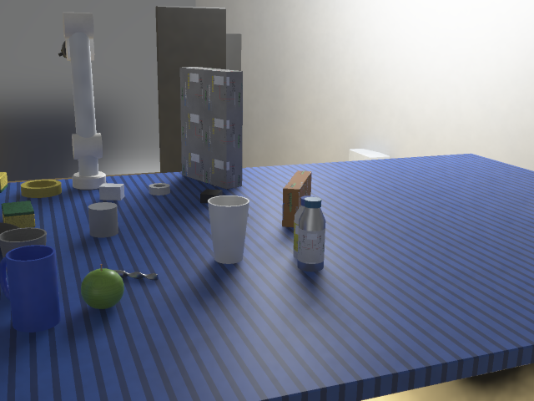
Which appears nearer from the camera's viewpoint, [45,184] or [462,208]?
[462,208]

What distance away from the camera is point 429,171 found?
1920 millimetres

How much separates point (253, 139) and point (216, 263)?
15.270 ft

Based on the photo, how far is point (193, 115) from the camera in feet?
5.63

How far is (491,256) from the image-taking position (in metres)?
1.20

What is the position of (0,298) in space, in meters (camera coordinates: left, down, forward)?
(0.421, 0.155, 0.970)

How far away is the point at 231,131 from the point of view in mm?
1630

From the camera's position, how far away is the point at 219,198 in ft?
3.79

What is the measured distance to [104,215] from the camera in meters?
1.25

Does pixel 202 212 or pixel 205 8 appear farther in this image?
pixel 205 8

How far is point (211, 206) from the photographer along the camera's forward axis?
43.54 inches

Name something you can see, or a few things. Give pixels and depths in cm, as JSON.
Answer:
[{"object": "cylinder", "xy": [103, 220], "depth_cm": 125.1}]

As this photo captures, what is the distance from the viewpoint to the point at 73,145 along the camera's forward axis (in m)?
1.59

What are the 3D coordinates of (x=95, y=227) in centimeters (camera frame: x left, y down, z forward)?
(35.1, 5.6, 125.6)

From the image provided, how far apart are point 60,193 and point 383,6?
3217 millimetres

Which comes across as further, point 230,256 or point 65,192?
point 65,192

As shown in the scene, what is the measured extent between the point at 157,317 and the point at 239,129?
0.82 meters

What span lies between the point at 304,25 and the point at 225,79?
138.75 inches
